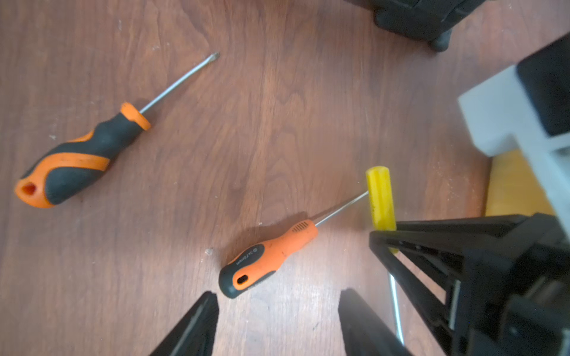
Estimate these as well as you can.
Q: Would it be wrong to deny that the small orange-and-black screwdriver at (74, 165) is to the right of the orange screwdriver at (258, 262), from the camera's perspective?
A: no
Q: Seen from the camera, is the motion left or right when the hand shifts sideways from where the orange screwdriver at (258, 262) is to where the small orange-and-black screwdriver at (74, 165) is?
A: left
